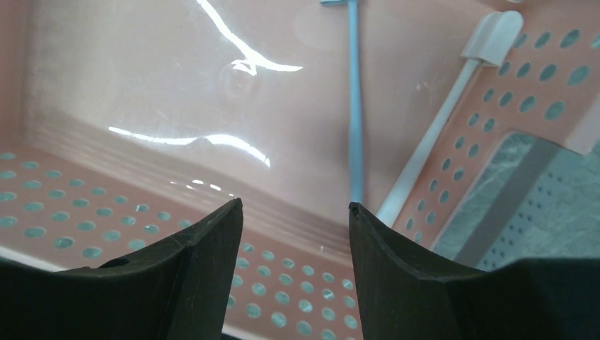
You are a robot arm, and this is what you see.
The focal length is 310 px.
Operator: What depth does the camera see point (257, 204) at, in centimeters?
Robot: 22 cm
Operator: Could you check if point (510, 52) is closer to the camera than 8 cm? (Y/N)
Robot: N
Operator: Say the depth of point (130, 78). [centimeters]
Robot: 19 cm
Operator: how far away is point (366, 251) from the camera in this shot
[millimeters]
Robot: 101 mm
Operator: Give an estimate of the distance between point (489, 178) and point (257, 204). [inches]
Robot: 6 in
